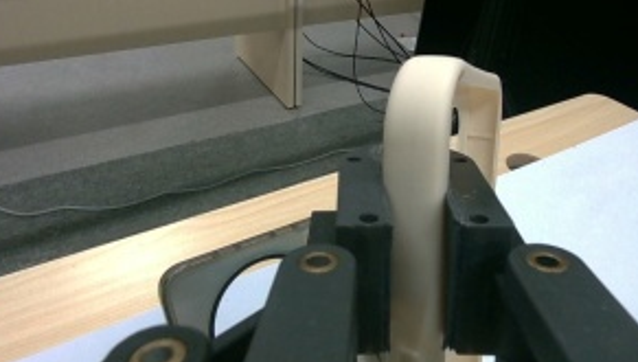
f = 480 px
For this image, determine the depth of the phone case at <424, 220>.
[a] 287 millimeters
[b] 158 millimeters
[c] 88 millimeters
[c]
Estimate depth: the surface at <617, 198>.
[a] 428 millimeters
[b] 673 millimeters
[a]
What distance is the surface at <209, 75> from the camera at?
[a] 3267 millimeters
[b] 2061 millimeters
[b]
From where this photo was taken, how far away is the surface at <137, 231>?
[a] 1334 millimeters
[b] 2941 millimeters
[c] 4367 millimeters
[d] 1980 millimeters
[a]
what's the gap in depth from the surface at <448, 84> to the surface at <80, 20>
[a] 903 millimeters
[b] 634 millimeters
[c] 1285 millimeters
[c]
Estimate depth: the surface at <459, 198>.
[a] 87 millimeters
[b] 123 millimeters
[a]
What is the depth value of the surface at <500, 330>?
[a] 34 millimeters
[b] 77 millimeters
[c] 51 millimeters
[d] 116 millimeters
[b]
